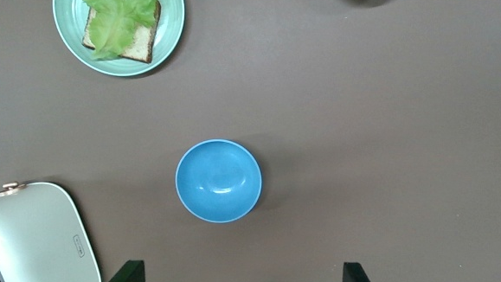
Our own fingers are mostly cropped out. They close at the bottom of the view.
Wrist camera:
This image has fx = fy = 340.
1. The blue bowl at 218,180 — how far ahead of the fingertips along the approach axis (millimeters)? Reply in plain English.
Along the gripper's pointing direction, the blue bowl at 218,180 lies ahead of the fingertips by 402 mm.
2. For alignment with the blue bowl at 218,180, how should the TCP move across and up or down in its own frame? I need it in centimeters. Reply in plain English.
Aligning the claw with the blue bowl at 218,180 in gripper coordinates takes 7.2 cm left and 3.6 cm down.
